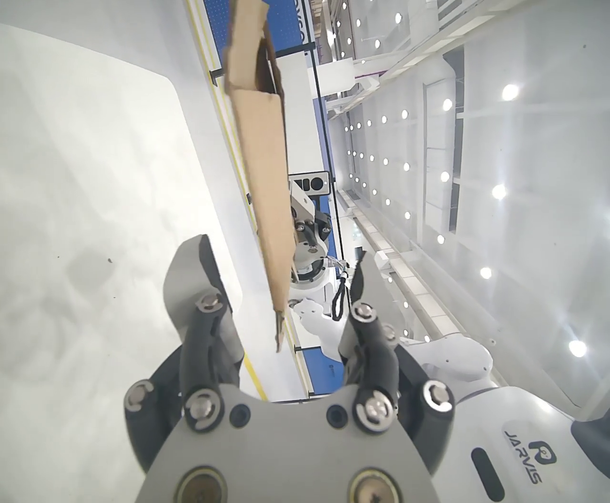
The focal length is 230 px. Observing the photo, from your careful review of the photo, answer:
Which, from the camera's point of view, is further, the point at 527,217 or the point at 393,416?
the point at 527,217

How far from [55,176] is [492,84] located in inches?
200.79

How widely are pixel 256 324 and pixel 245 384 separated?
650 mm

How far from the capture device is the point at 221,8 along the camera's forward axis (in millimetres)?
2125

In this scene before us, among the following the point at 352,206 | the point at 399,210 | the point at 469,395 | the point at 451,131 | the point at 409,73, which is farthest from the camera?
the point at 352,206

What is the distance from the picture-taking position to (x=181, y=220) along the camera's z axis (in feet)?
1.45

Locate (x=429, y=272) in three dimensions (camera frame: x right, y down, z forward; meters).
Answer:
(3.365, 0.414, 5.484)

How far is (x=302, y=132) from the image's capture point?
260.1 centimetres

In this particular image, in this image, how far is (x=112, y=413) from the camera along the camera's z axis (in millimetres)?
240

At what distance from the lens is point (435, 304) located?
17.157 feet

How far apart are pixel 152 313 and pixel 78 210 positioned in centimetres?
16.5

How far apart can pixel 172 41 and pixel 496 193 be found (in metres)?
4.72

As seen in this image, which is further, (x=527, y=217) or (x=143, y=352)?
(x=527, y=217)

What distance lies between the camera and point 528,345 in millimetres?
3350

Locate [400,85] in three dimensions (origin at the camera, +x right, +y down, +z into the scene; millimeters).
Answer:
(2610, -4080, 5224)

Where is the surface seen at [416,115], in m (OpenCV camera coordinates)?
(2.815, -3.147, 4.944)

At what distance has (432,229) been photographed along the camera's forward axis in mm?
5225

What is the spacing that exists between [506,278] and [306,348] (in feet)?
11.64

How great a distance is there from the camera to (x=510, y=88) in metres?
2.93

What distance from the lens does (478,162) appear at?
12.294ft

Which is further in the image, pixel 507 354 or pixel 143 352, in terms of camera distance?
pixel 507 354

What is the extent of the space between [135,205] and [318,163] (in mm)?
2699

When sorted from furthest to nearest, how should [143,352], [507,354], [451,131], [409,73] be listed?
1. [409,73]
2. [451,131]
3. [507,354]
4. [143,352]
